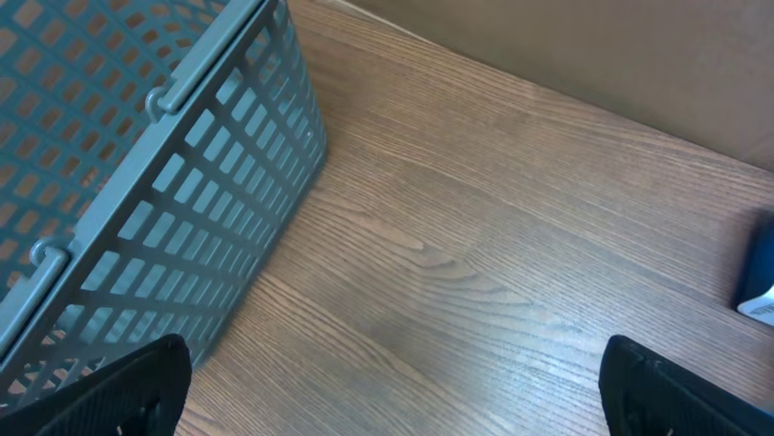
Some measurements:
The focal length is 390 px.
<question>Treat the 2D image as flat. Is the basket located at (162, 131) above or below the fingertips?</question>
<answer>In the 2D image, the basket located at (162, 131) is above the fingertips.</answer>
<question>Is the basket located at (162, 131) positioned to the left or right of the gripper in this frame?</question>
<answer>To line up with the basket located at (162, 131), the gripper must shift left.</answer>
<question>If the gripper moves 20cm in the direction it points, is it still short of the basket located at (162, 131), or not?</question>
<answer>No.</answer>
